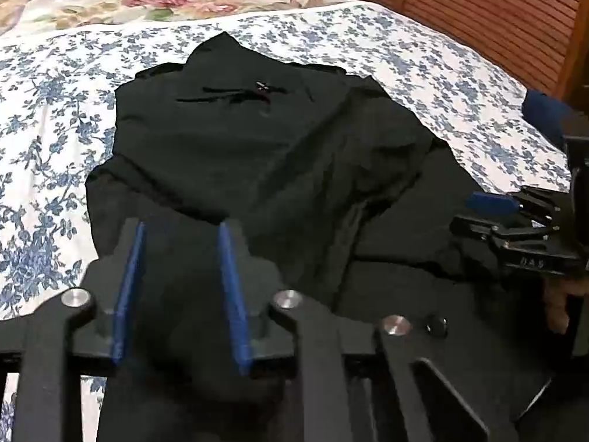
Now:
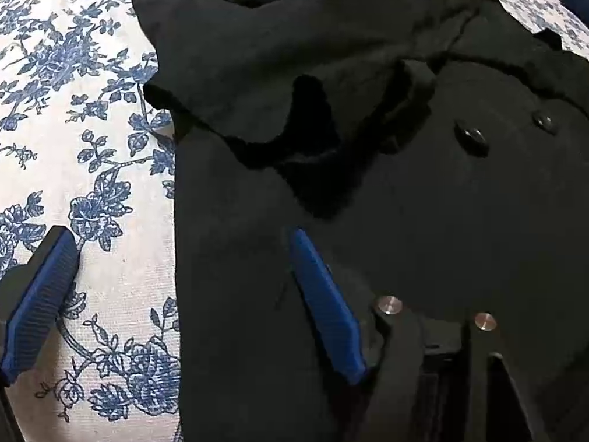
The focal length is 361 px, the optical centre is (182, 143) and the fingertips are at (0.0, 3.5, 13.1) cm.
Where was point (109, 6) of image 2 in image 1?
[69, 206]
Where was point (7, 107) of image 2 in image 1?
out of view
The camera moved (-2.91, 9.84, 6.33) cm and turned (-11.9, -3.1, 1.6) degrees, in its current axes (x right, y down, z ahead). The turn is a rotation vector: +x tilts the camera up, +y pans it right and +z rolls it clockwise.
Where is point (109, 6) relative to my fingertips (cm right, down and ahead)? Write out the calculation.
Same point in image 1: (69, 206)
Lens distortion: too large to triangulate
Estimated depth ≈ 26.4 cm
Right of the camera ≈ -5.7 cm
Down from the camera ≈ -10.7 cm
From the fingertips = (right, down, depth) - fingertips = (-5.7, -10.7, 26.4) - (0.0, 3.5, 13.1) = (-5.7, -14.2, 13.3) cm
Would the fingertips close on that exact spot? no
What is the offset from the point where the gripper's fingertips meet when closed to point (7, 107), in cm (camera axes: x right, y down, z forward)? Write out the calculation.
Same point in image 1: out of view, so can't triangulate
Estimated depth ≈ 18.3 cm
Right of the camera ≈ -9.7 cm
Down from the camera ≈ -2.0 cm
From the fingertips = (right, down, depth) - fingertips = (-9.7, -2.0, 18.3) - (0.0, 3.5, 13.1) = (-9.7, -5.5, 5.2) cm
Would the fingertips close on that exact spot? no
